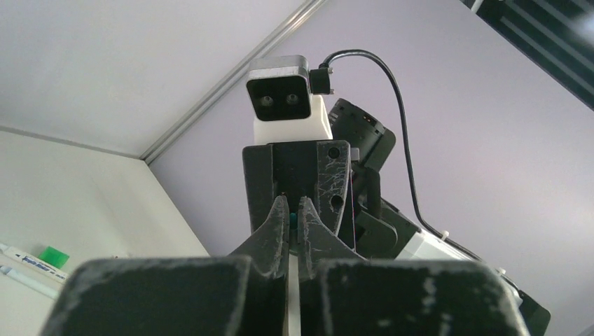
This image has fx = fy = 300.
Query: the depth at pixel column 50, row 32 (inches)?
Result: About 18.6 in.
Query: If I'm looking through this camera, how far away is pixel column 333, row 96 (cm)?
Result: About 81.6 cm.
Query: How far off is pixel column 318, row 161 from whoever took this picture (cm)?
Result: About 19.7 cm.
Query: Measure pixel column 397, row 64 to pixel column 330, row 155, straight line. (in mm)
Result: About 699 mm.
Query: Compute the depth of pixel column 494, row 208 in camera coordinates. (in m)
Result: About 0.708 m.
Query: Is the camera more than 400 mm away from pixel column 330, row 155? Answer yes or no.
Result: No.
